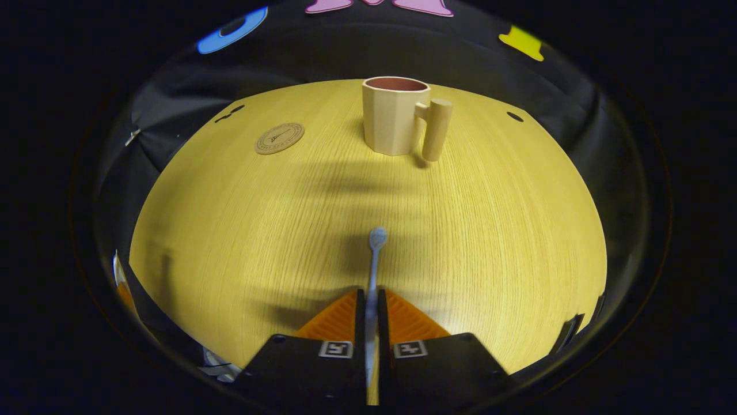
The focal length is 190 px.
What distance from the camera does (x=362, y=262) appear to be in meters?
0.150

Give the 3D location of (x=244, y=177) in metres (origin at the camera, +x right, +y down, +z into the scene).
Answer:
(-0.175, -0.057, 0.213)

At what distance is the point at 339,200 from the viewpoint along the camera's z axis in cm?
18.4

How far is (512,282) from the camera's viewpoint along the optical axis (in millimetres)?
128

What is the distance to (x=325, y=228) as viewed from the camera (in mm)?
169

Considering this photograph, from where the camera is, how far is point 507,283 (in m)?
0.128

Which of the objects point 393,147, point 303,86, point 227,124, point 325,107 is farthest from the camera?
point 303,86

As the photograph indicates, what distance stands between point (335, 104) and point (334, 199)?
265 mm

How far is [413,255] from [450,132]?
0.741 ft

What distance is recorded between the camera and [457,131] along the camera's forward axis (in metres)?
0.247

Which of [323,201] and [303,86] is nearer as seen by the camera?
[323,201]

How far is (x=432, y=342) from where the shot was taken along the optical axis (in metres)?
0.062

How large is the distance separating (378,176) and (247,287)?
0.627ft

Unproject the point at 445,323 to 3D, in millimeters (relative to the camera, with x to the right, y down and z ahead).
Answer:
(62, 103, 117)

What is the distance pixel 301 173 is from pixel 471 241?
0.669 feet

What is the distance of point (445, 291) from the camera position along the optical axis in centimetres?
13.3

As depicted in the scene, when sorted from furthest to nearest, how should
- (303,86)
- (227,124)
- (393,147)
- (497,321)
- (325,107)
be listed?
(303,86), (227,124), (325,107), (393,147), (497,321)

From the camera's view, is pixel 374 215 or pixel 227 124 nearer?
pixel 374 215

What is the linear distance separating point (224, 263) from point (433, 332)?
0.678 ft

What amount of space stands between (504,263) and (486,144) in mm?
206

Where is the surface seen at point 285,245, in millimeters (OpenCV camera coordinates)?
(-79, 35, 160)

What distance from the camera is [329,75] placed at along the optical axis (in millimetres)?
410

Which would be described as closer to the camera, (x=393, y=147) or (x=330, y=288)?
(x=330, y=288)
